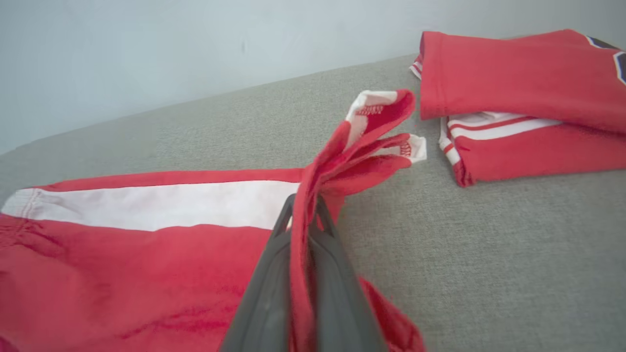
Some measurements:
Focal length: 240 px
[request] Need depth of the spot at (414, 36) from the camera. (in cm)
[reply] 41.8
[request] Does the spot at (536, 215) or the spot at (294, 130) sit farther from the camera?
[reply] spot at (294, 130)
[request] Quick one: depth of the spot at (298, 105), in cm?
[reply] 27.5
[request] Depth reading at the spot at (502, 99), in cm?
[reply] 16.9
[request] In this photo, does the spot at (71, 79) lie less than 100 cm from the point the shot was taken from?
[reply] Yes.
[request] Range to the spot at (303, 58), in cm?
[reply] 45.5
